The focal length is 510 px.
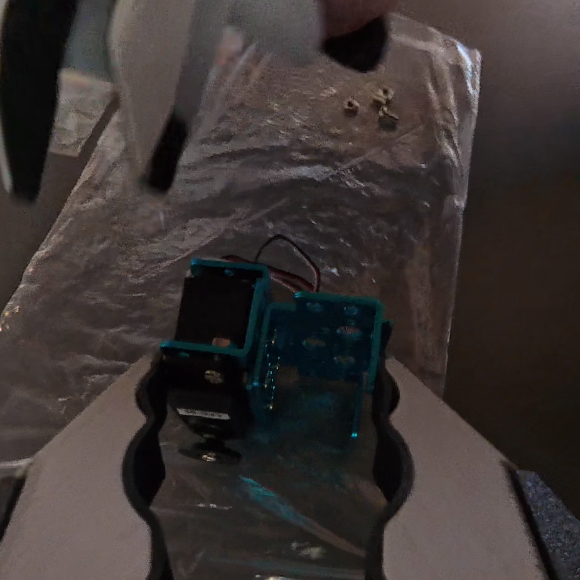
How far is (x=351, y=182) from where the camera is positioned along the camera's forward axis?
254mm

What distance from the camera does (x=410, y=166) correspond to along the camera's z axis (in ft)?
0.856

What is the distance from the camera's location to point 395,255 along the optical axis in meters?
0.229

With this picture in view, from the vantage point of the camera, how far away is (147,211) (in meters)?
0.238

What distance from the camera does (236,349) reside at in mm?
131

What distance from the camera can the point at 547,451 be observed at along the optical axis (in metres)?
0.177

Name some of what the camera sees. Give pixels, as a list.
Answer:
- clear plastic bag (260, 208)
